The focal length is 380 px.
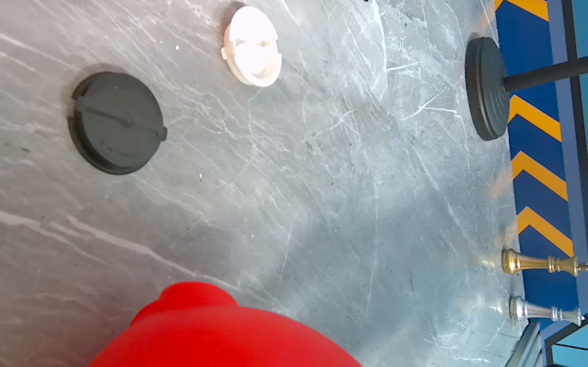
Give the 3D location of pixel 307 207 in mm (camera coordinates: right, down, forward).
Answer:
(6, 13, 222)

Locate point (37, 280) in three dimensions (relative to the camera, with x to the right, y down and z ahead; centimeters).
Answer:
(-8.2, 2.9, 10.6)

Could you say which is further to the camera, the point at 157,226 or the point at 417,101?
the point at 417,101

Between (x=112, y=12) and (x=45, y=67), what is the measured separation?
35 mm

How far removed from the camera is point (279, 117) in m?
0.21

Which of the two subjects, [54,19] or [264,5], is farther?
[264,5]

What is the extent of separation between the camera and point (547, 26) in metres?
0.64

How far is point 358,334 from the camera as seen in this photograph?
0.26m

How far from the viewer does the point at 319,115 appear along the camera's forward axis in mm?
238

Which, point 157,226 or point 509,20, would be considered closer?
point 157,226

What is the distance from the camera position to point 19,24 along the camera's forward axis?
10.8cm

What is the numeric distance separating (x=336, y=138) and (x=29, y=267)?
189 millimetres

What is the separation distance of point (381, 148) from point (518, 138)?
0.47 metres

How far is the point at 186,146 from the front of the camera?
0.16 m

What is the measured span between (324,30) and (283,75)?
5.6 centimetres

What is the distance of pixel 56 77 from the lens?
11.6cm

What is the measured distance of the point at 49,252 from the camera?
0.11 m

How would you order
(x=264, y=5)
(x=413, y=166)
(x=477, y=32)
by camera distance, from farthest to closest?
(x=477, y=32), (x=413, y=166), (x=264, y=5)

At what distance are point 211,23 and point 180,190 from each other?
0.250 feet

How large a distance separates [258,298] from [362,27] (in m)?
0.20

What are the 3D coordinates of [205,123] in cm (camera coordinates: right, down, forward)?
(-4.1, -2.5, 16.6)

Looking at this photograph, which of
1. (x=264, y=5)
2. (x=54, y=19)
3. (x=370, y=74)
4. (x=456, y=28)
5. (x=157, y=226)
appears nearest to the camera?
(x=54, y=19)

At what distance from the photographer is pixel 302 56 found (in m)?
0.23
